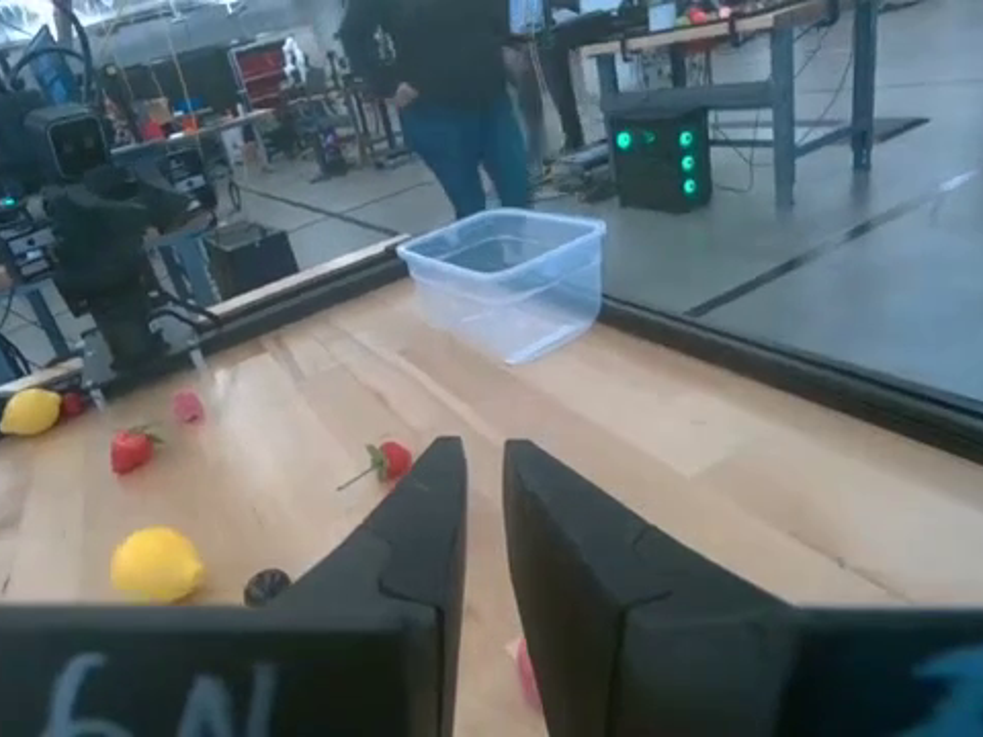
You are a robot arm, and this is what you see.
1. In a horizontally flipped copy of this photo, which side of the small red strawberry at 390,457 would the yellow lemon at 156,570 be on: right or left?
right
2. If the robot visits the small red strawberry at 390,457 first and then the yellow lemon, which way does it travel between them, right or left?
left
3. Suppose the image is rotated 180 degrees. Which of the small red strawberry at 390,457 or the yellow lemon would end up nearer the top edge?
the yellow lemon
